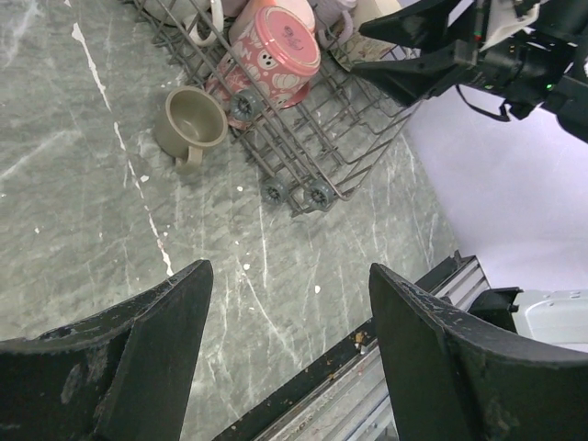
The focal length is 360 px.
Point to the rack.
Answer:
[304,155]

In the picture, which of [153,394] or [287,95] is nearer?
[153,394]

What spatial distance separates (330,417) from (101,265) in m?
0.300

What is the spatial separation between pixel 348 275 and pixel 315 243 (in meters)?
0.071

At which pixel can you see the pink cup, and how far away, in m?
[276, 47], 0.351 m

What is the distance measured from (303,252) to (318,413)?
18.9 centimetres

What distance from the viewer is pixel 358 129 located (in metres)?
0.639

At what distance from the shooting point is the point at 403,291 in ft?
0.370

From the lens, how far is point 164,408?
0.341ft

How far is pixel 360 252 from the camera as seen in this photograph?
54.0 cm

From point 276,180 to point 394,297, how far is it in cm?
31.9

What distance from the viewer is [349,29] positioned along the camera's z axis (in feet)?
1.912

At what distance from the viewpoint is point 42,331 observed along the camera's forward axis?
0.887 feet

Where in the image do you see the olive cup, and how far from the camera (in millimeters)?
[187, 118], 394 millimeters

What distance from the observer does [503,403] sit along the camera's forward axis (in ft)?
0.202

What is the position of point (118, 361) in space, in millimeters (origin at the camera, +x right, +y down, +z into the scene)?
(-38, 30, 77)

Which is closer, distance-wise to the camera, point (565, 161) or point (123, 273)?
point (123, 273)

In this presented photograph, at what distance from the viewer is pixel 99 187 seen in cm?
33.0

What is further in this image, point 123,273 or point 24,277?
point 123,273

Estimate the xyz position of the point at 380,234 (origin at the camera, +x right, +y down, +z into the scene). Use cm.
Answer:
(14.3, 1.9, 58.7)
